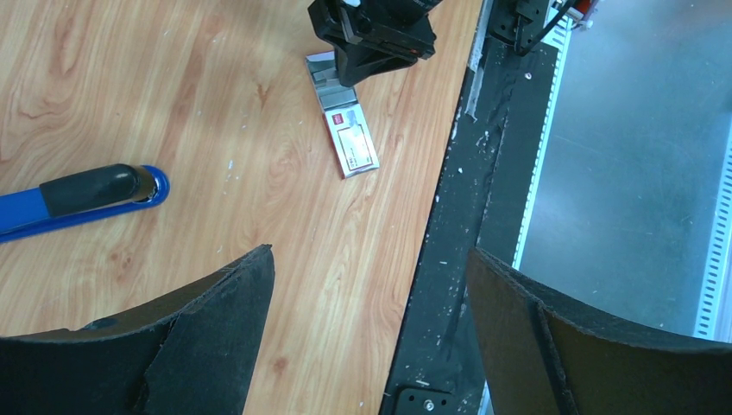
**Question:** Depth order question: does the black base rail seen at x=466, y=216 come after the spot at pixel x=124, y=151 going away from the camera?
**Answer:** Yes

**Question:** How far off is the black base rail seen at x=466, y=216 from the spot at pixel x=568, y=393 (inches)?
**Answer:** 14.3

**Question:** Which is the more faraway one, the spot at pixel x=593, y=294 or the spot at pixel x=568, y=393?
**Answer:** spot at pixel x=593, y=294

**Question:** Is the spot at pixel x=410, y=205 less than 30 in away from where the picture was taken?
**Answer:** Yes

